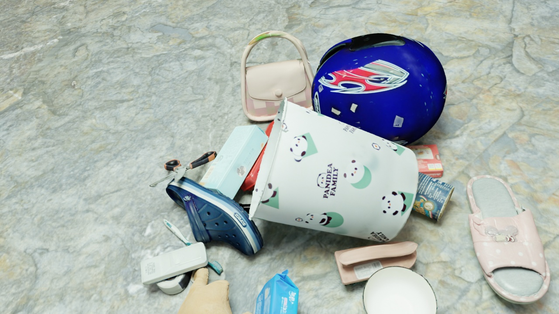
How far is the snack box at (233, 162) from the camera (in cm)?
87.1
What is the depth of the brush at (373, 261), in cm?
72.2
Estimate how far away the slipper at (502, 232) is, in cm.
72.2
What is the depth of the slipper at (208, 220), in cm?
81.0
